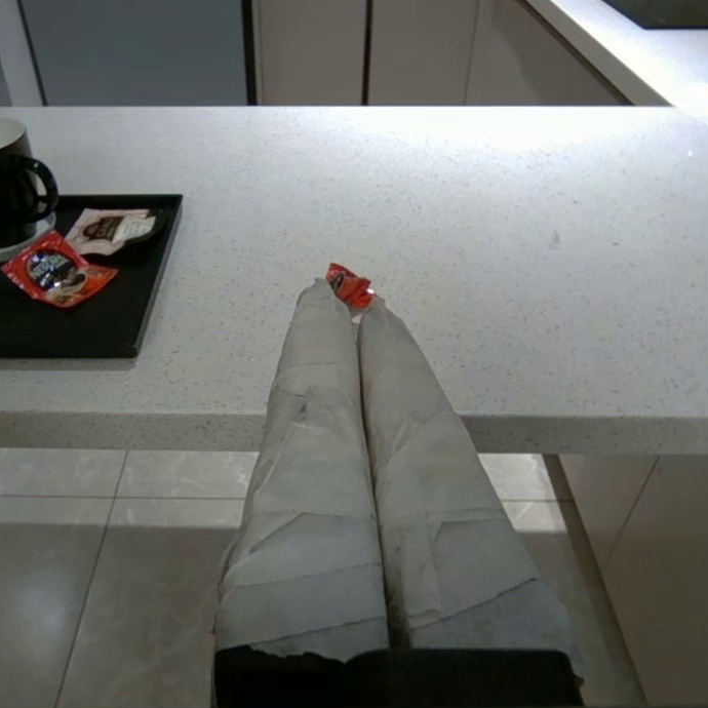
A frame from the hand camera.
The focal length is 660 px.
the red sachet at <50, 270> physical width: 7.3 cm
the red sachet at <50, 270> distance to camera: 56.4 cm
